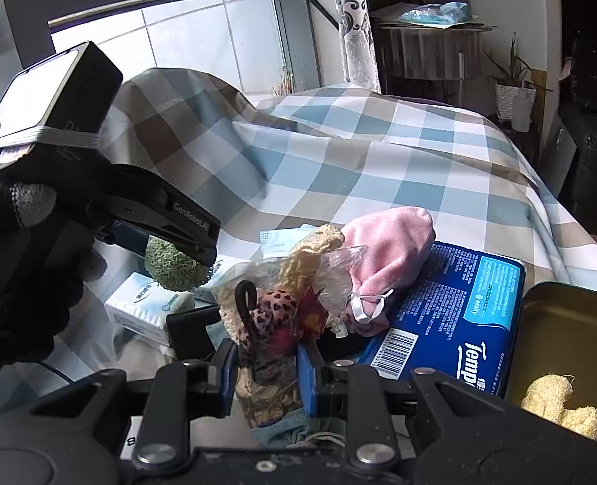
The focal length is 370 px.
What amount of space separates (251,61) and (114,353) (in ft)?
4.73

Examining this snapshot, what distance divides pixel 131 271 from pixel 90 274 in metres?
0.19

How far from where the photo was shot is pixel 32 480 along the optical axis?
3.7 centimetres

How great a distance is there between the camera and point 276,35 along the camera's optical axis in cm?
134.6

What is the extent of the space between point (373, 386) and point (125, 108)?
0.48 meters

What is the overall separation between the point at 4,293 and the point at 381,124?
678 millimetres

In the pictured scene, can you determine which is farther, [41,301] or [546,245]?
[546,245]

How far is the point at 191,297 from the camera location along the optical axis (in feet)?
1.07

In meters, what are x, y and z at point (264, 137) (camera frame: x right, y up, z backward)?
(-0.054, 0.171, -0.592)

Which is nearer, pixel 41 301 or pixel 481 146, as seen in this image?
pixel 41 301

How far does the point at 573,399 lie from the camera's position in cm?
21.9

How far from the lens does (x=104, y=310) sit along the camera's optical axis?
1.149 ft

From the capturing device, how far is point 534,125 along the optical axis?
0.97 meters

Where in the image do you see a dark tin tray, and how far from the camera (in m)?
(584,326), 0.266 m

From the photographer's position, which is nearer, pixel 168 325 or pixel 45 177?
pixel 45 177

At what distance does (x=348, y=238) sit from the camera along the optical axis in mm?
281

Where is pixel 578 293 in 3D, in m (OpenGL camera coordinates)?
(0.255, -0.043, -0.266)

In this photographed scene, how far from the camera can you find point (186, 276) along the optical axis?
28.1 centimetres

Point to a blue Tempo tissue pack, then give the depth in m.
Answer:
(459, 321), 0.239 m
